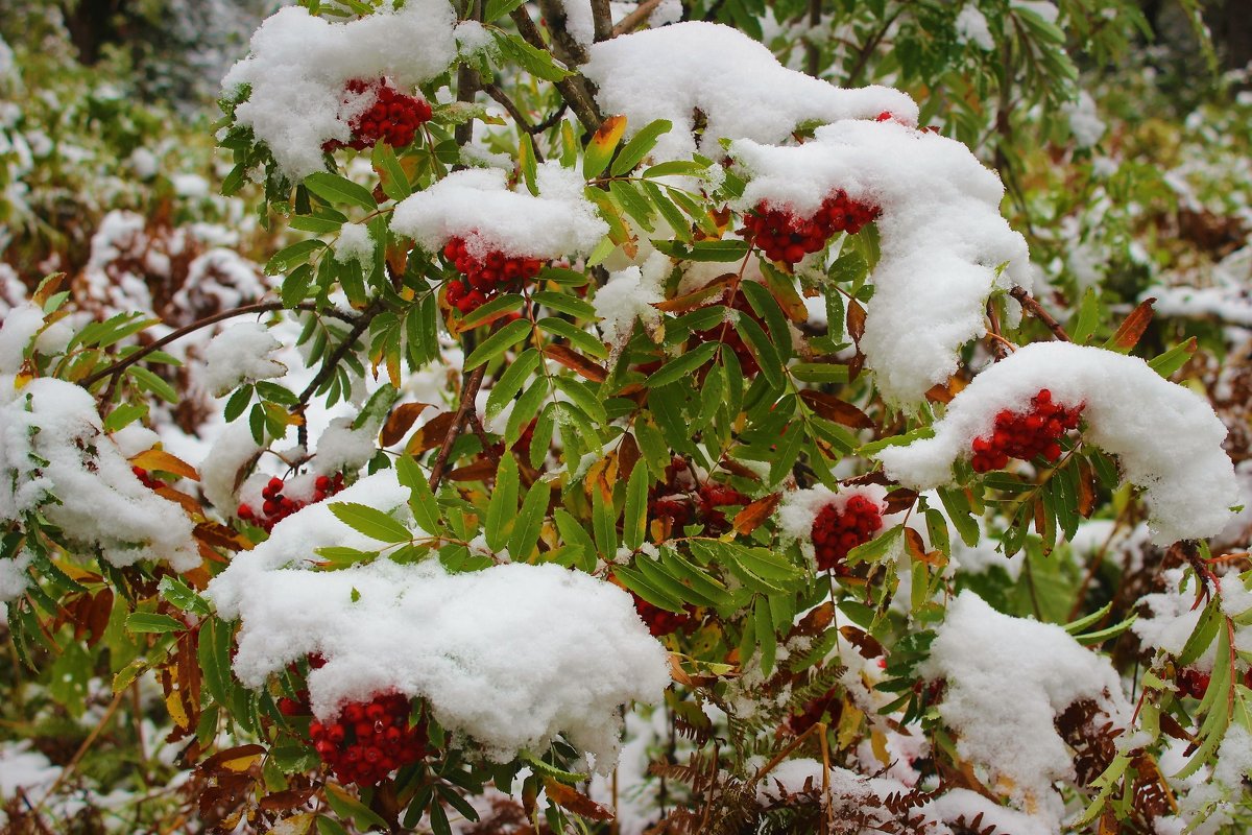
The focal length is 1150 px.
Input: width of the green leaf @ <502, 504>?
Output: 1.6 centimetres
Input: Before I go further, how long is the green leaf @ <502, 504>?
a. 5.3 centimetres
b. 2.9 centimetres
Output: a.
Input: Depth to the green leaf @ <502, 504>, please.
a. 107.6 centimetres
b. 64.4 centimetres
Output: b.
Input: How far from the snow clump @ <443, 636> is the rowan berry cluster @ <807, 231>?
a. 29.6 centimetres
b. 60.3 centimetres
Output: a.
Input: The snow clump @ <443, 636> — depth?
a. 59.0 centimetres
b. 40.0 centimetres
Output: a.
